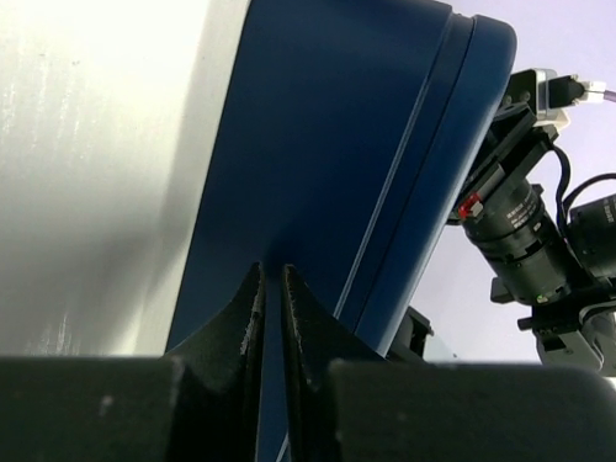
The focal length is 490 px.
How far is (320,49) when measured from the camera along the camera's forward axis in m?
0.12

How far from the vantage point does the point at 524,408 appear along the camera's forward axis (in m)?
0.03

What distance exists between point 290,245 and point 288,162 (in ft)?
0.08

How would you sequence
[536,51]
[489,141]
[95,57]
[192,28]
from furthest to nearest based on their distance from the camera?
1. [536,51]
2. [489,141]
3. [192,28]
4. [95,57]

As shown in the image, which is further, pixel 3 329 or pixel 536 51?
pixel 536 51

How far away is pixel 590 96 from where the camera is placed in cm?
36.6

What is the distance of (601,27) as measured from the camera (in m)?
0.67

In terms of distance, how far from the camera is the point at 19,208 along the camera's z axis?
6.9 cm

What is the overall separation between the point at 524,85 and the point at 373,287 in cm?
30.9

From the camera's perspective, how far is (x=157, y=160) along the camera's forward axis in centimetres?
10.9

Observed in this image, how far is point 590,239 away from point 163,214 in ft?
1.03

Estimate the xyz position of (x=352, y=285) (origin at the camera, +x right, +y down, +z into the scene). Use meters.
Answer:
(0.013, 0.016, 0.142)

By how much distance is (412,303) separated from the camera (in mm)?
822

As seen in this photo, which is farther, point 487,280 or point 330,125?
point 487,280

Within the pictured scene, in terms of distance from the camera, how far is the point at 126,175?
0.320ft

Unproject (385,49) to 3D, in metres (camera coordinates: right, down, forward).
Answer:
(0.019, -0.045, 0.120)

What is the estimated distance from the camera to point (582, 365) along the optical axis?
1.254 ft

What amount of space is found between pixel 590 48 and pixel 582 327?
48.5 centimetres

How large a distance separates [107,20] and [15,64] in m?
0.02

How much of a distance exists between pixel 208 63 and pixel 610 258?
322 mm

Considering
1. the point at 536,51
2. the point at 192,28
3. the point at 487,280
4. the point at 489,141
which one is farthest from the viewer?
the point at 487,280

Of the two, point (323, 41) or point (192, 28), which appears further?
point (323, 41)

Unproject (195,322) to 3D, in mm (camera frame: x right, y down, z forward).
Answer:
(-38, 30, 160)
